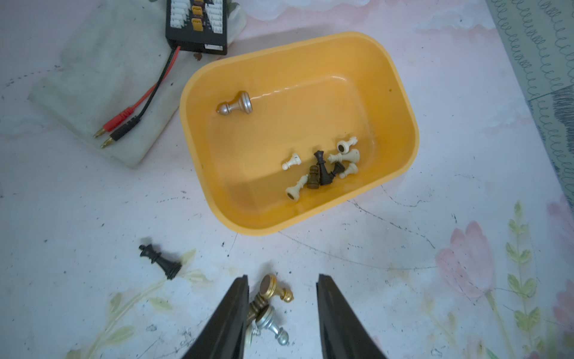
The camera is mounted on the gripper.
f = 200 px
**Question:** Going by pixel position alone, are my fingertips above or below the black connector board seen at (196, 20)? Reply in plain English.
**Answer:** In the photo, the fingertips are below the black connector board seen at (196, 20).

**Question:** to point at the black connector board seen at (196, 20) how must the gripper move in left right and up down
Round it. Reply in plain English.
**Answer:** The horizontal and vertical correction to target the black connector board is 0.10 meters left and 0.13 meters up.

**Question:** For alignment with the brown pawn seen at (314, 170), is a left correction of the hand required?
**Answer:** no

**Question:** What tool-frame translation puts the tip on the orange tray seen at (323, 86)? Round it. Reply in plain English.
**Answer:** The hand-frame displacement from the fingertips to the orange tray is 0.06 meters right, 0.06 meters up and 0.24 meters forward.

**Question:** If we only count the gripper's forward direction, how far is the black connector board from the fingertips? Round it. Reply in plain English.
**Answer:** Counting only the direction the gripper points, the black connector board is ahead of the jaw tips by 0.22 meters.

